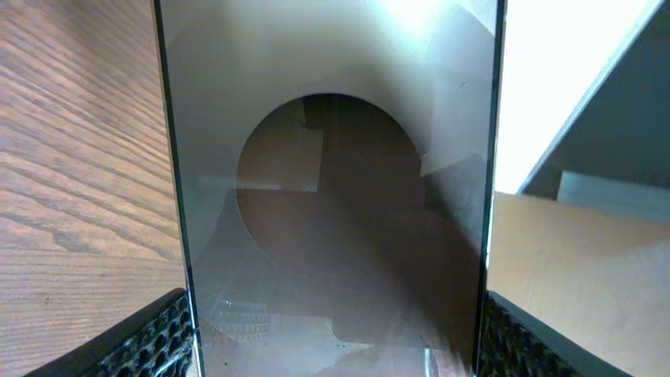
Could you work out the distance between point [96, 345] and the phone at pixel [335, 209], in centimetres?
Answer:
Approx. 5.7 centimetres.
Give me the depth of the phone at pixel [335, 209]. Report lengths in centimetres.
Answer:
Approx. 8.8 centimetres.
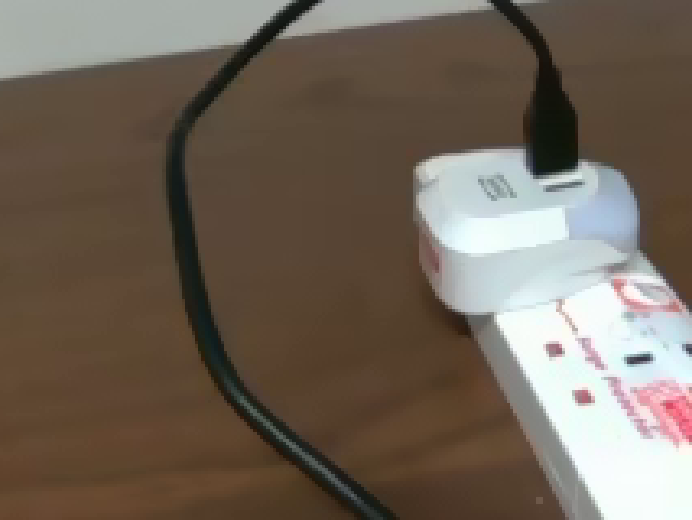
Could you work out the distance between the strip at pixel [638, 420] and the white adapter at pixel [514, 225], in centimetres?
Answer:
Approx. 7.2 centimetres.
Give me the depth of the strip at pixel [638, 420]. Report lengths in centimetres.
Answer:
Approx. 31.0 centimetres.
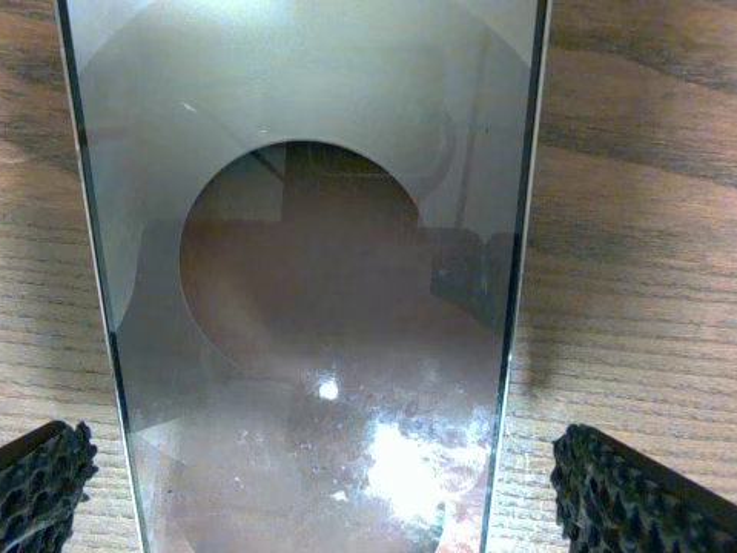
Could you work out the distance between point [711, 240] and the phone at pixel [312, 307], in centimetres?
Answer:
Approx. 8.0 centimetres.
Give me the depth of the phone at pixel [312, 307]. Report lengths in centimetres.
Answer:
Approx. 9.4 centimetres.
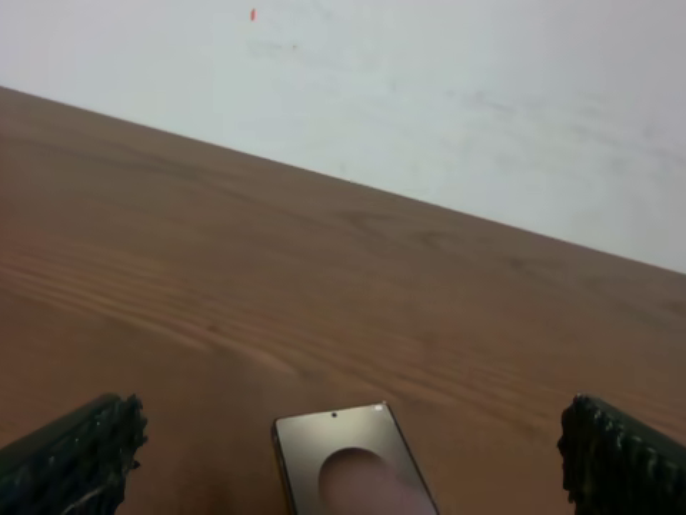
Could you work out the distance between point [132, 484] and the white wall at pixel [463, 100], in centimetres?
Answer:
Approx. 50.6 centimetres.
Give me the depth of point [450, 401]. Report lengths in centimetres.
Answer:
Approx. 33.4 centimetres.
